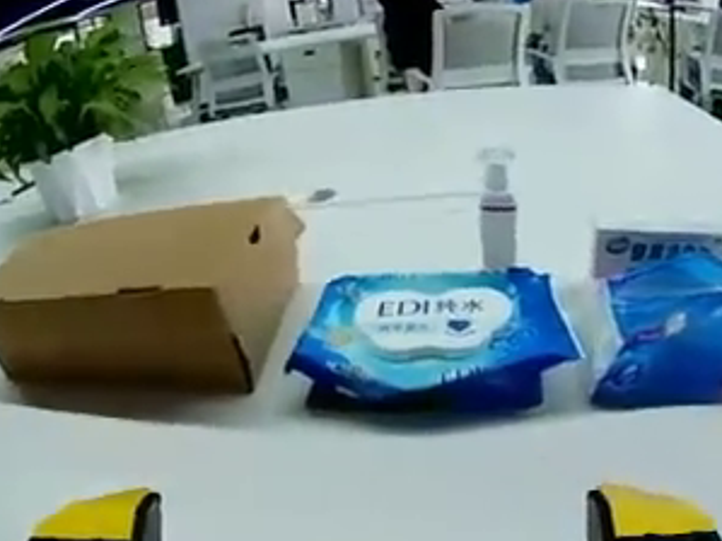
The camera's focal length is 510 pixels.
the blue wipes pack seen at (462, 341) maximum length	18.3 cm
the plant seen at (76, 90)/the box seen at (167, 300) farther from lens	the plant
